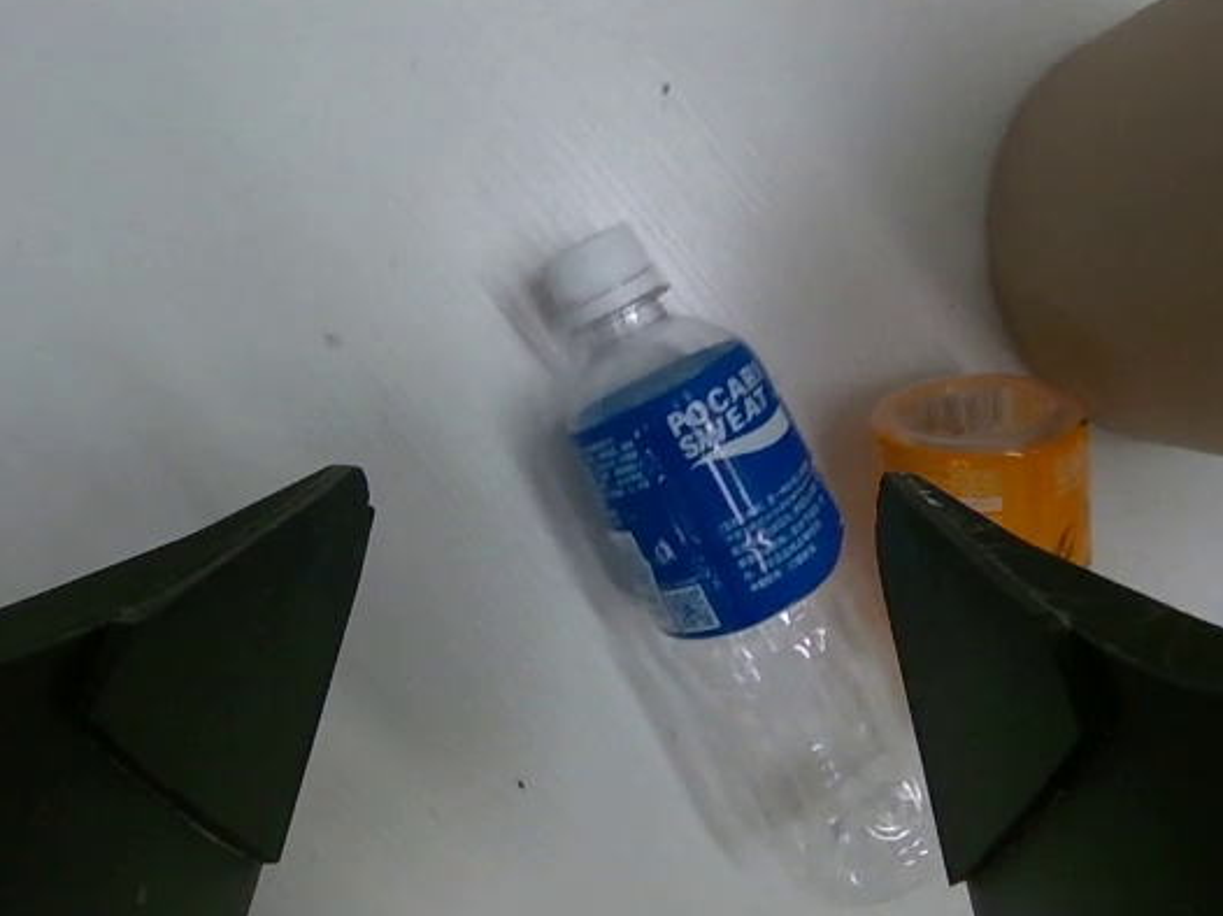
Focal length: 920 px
Tell me the distance from the viewpoint to the Pocari Sweat bottle. Report lengths in millimeters.
=> approx. 244 mm
What's the Pocari Sweat bottle's width, in millimeters?
=> approx. 61 mm
